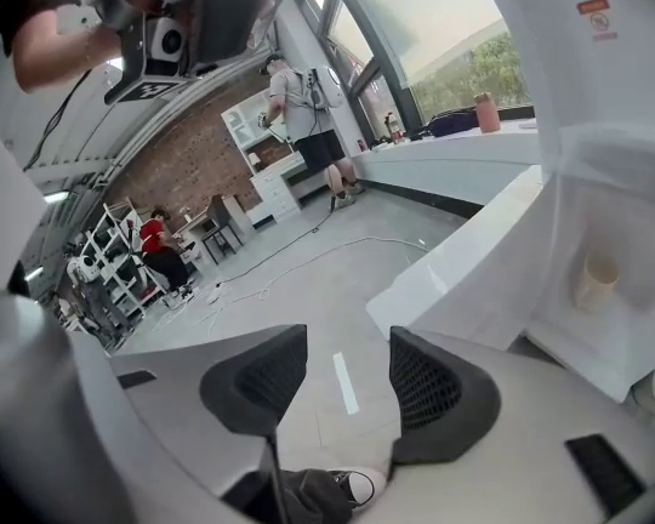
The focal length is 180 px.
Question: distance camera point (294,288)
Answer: 3.4ft

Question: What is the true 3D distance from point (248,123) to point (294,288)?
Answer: 9.0ft

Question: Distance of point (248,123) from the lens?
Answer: 7.4ft

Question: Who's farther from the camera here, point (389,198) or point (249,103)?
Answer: point (249,103)

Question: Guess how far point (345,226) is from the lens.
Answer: 4.5ft

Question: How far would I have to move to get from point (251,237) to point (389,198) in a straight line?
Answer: 7.1ft

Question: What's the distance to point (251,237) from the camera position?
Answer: 9.0ft

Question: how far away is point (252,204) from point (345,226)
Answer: 7.0ft

